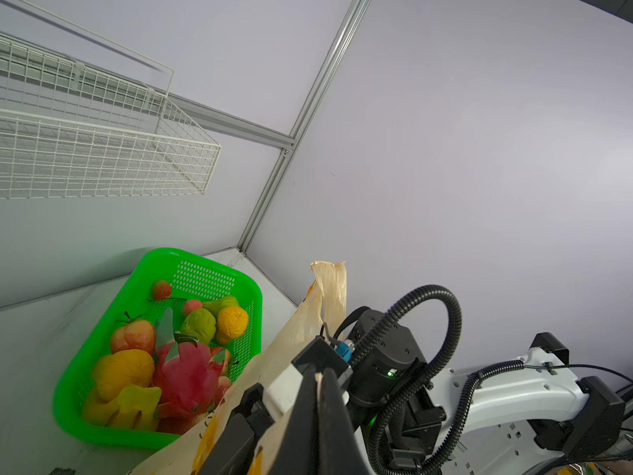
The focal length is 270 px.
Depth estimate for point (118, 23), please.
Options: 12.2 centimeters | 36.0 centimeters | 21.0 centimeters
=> 36.0 centimeters
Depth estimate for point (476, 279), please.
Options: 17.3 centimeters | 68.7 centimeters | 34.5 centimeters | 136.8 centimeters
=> 68.7 centimeters
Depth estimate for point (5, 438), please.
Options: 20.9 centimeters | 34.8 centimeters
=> 34.8 centimeters
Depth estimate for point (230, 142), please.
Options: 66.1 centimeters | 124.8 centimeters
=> 66.1 centimeters
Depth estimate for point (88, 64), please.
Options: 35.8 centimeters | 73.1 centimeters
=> 35.8 centimeters
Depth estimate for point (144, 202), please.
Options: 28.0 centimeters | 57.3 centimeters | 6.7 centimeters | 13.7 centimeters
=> 57.3 centimeters
